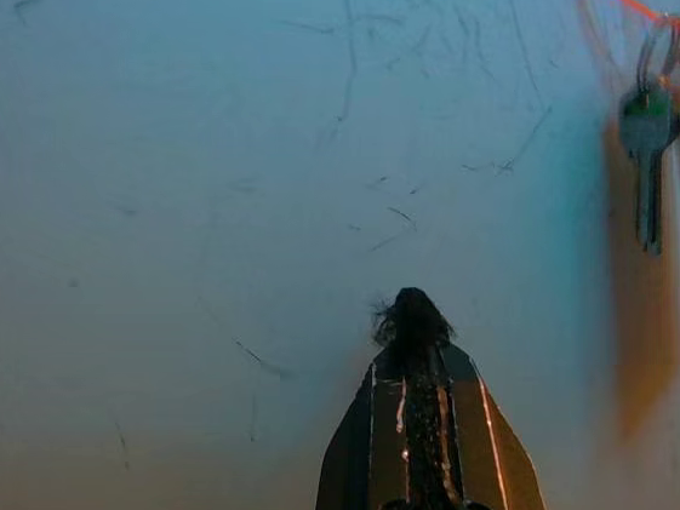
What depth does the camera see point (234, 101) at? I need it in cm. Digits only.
10.9
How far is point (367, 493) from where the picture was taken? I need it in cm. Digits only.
6.6
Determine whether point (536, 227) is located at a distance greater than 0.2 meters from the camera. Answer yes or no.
No.
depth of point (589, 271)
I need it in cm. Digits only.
15.7
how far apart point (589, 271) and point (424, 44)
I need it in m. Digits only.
0.088
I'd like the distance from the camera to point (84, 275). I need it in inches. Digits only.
3.9
